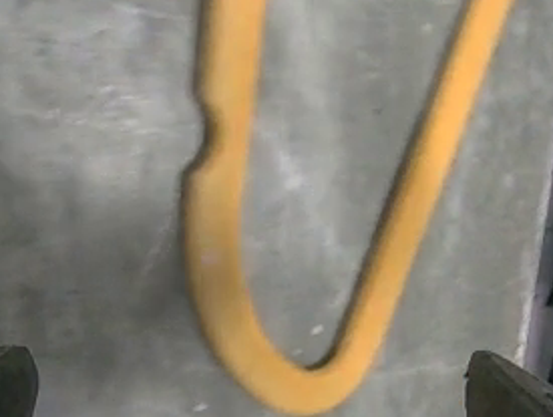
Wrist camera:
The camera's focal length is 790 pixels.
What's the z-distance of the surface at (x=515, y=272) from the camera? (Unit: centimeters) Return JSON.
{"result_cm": 23.9}
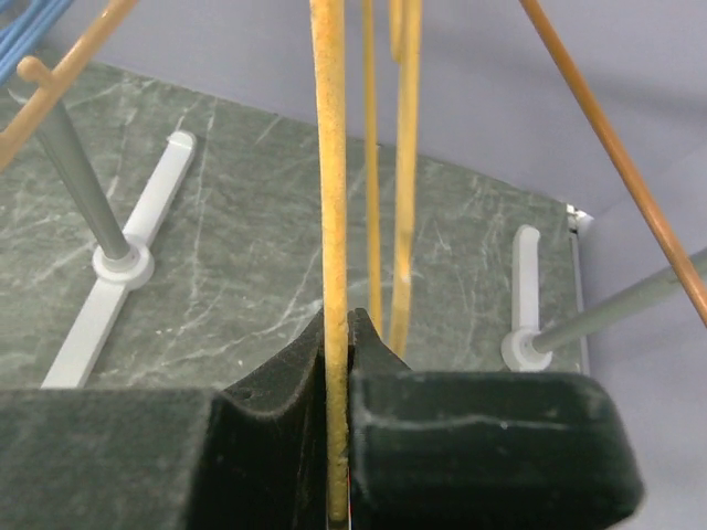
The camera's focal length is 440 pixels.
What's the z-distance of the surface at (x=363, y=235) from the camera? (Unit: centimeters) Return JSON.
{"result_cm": 58.5}
